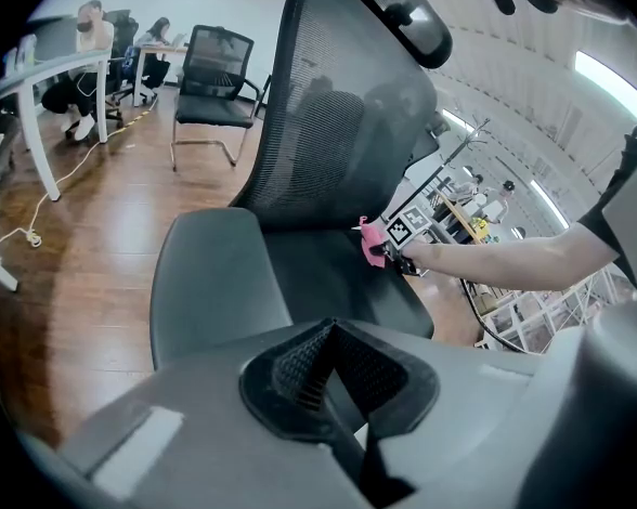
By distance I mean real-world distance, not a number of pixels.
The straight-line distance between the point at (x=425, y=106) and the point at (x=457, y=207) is 135.1 cm.
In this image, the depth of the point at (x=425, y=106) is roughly 26.6 cm.
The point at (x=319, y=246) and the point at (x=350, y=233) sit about 13.7 cm from each other.
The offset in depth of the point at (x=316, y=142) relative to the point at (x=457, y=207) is -91.8 cm.
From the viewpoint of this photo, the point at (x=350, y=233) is 51.5 cm away.
